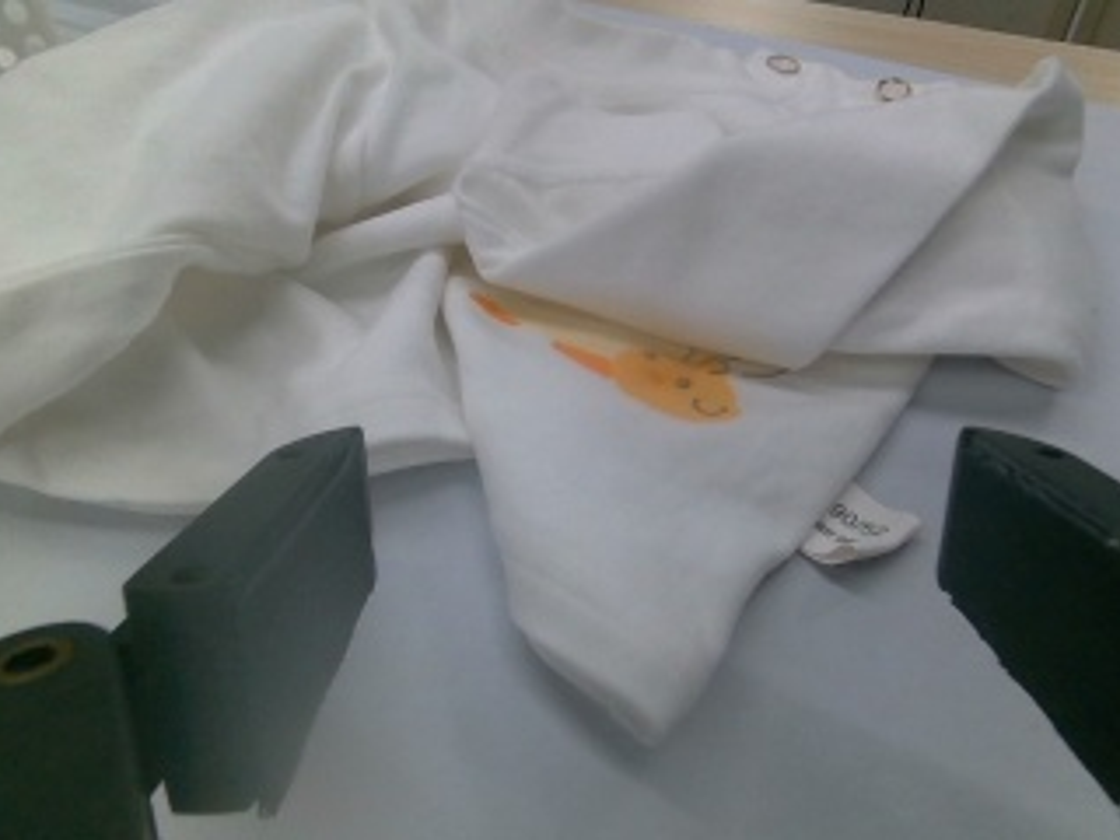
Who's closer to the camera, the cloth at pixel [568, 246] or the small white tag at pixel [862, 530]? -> the small white tag
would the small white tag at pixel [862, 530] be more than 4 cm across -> no
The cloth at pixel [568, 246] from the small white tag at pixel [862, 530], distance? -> approximately 9.5 cm
